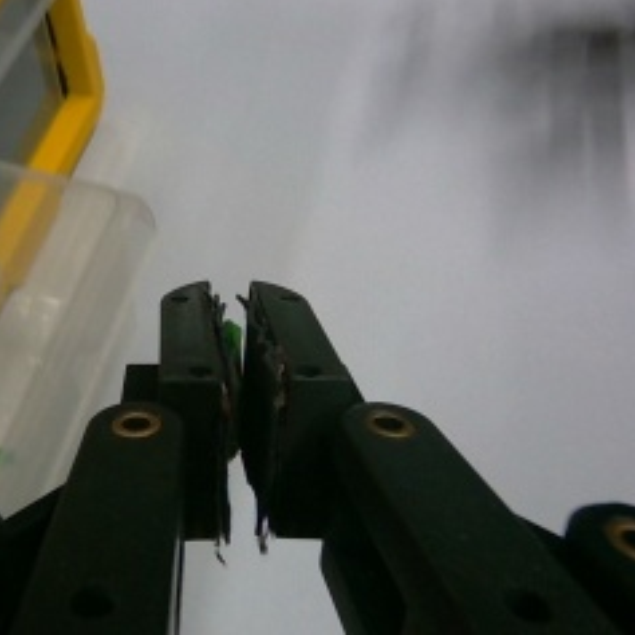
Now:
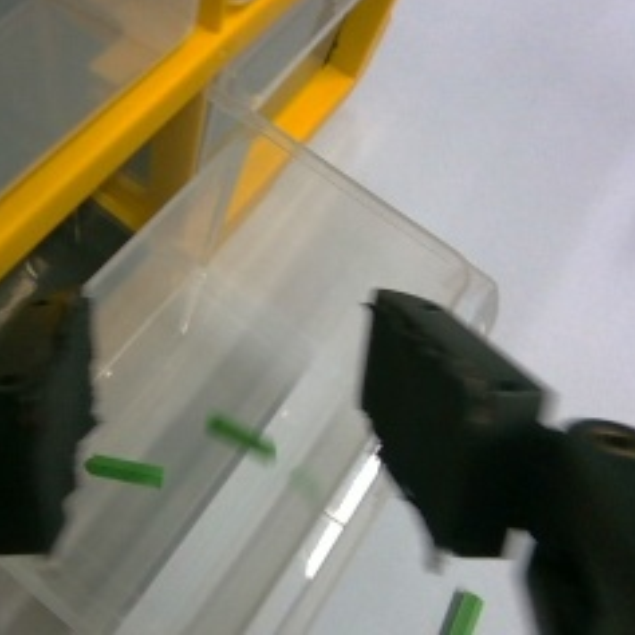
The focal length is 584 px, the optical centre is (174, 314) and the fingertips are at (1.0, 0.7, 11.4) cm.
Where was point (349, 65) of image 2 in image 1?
[85, 87]
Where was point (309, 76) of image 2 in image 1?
[55, 108]
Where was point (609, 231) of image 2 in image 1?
[345, 136]
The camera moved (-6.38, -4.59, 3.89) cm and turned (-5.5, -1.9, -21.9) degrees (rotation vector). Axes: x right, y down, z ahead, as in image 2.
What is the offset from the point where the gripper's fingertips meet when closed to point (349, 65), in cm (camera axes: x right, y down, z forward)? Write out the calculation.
In image 1: (85, 87)
Lens distortion: small
Corrected for the turn = (85, 87) rotated by (5.5, 1.9, 21.9) degrees = (206, 7)
Parallax in x = 206 - 349 = -143 px
Pixels from centre = 206 - 174 = 32 px
Depth = (focal length · move right - pixels from centre · move ahead) / parallax = (584 · (-6.38) - 32 · 3.89) / (-143) = (-3725.92 - 124.48) / (-143) = -3850.4 / (-143) = 26.9 cm
Right of the camera = (x - centre x) · depth / focal length = (349 - 174) · 26.9 / 584 = 8.1 cm
Down from the camera = (y - centre y) · depth / focal length = (65 - 314) · 26.9 / 584 = -11.5 cm
Offset = (right, down, depth) - fingertips = (8.1, -11.5, 26.9) - (1.0, 0.7, 11.4) = (7.1, -12.2, 15.5) cm
Between the fingers? no
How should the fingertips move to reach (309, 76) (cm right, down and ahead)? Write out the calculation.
In image 1: (55, 108)
Lens distortion: small
Corrected for the turn = (55, 108) rotated by (5.5, 1.9, 21.9) degrees = (169, 17)
Parallax in x = 169 - 309 = -140 px
Pixels from centre = 169 - 174 = -5 px
Depth = (focal length · move right - pixels from centre · move ahead) / parallax = (584 · (-6.38) - (-5) · 3.89) / (-140) = (-3725.92 - (-19.45)) / (-140) = -3706.47 / (-140) = 26.5 cm
Right of the camera = (x - centre x) · depth / focal length = (309 - 174) · 26.5 / 584 = 6.1 cm
Down from the camera = (y - centre y) · depth / focal length = (76 - 314) · 26.5 / 584 = -10.8 cm
Offset = (right, down, depth) - fingertips = (6.1, -10.8, 26.5) - (1.0, 0.7, 11.4) = (5.1, -11.5, 15.1) cm
Between the fingers? no
